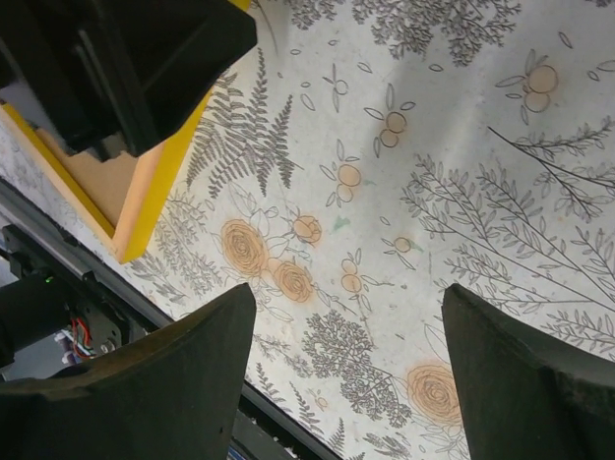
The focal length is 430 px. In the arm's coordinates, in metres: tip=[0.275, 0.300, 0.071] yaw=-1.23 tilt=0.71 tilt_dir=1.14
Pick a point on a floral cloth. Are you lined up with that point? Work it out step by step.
Floral cloth: at (500, 146)
Where the gripper would land if it went straight down: (422, 232)
Gap right in the image ~ 0.030 m
Gap up in the image ~ 0.043 m
Image right, in the arm's axes = (cos(yaw), sin(yaw)) = (cos(-1.23), sin(-1.23)) = (0.334, -0.942)
Image up, in the arm's axes = (-sin(yaw), cos(yaw)) = (0.942, 0.334)
Move = gap right * image right + gap up * image up = 0.030 * (0.334, -0.942) + 0.043 * (0.942, 0.334) = (0.051, -0.014) m
Target = tip + move = (0.275, 0.300) + (0.051, -0.014) = (0.326, 0.286) m
Distance to move = sqrt(0.051**2 + (-0.014)**2) = 0.053 m
Lined up (within 0.02 m)? 0.053 >= 0.02, so no
